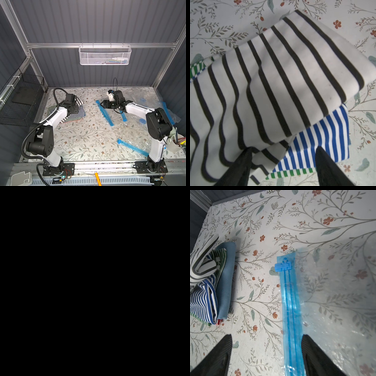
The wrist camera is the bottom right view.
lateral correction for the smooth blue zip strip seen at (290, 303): right
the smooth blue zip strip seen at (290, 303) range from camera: 18.0 cm
